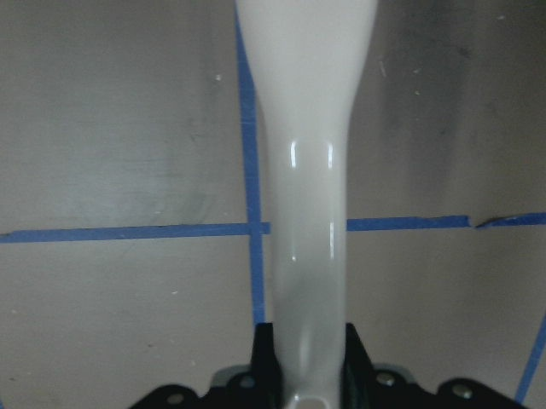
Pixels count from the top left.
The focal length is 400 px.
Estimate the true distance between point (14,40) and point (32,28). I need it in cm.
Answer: 1.4
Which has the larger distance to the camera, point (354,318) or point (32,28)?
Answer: point (354,318)
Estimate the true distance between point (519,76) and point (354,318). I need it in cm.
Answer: 20.8
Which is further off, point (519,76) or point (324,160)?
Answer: point (519,76)
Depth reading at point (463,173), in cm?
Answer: 26.9
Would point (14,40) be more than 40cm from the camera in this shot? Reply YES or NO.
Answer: NO
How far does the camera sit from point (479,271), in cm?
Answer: 30.4
